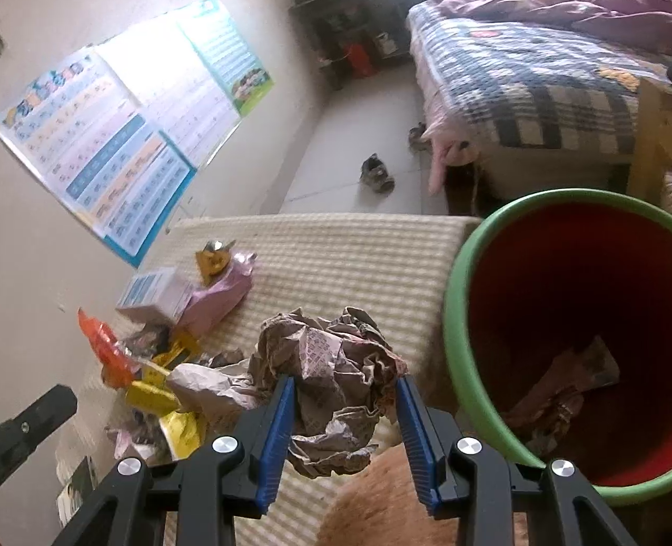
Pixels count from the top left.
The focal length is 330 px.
1. Looking at this photo, is the bin located at 601,343 or the surface at 72,237 farther from where the picture was taken?
The surface at 72,237.
2. How far off is the paper wad located at 329,371 from whoever took this picture in centimeters? A rough figure will do.
That's 11 cm.
3. What's the distance to the surface at 71,375 from the camera position in centimeters? A rough figure will do.
Roughly 51 cm.
4. For this image, is the surface at 570,324 less than 60 cm away from the camera?
Yes.
5. How far apart, point to point, are the paper wad located at 329,371 and the bin located at 601,343 in centimeters? A rough figure will do.
It comes to 39 cm.
